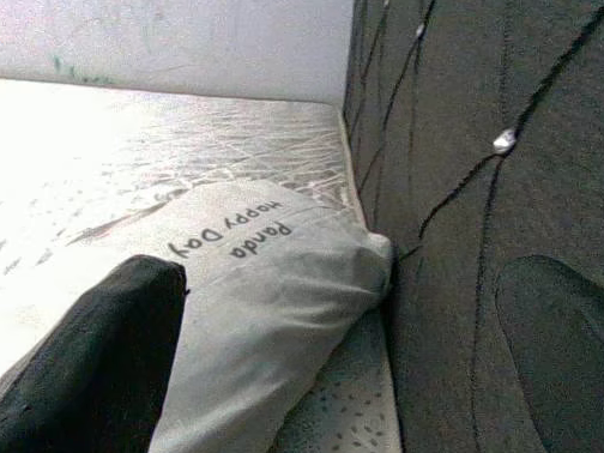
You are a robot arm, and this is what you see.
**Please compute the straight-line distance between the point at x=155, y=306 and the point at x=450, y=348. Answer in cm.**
Somewhere around 32.7 cm.

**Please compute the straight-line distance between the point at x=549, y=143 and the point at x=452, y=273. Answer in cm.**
Somewhere around 15.0 cm.

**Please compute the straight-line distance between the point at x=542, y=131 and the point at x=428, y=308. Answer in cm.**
Somewhere around 21.6 cm.

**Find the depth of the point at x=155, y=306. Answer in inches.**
About 3.3 in from the camera.

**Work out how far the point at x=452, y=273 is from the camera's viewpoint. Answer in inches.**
Maybe 15.0 in.

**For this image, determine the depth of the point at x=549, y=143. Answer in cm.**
The camera is 25.4 cm from the point at x=549, y=143.

